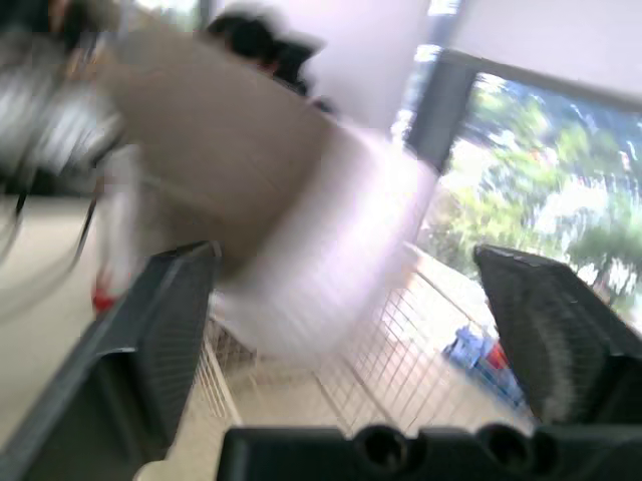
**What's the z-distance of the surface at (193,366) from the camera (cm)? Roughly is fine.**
Around 8 centimetres

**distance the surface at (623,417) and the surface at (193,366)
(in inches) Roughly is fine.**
Around 3 inches

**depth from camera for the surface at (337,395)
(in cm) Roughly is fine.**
Around 44 centimetres

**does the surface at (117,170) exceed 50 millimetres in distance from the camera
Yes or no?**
Yes

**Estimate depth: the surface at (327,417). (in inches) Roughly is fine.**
Around 16 inches

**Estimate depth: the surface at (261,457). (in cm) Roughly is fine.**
Around 5 centimetres

